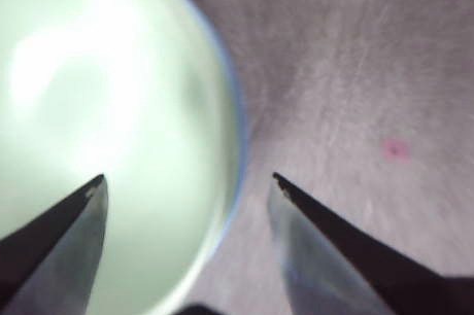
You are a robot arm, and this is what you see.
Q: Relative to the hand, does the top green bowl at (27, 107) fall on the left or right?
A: Left.
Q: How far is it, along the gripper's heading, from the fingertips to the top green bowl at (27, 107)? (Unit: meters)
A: 0.084m.
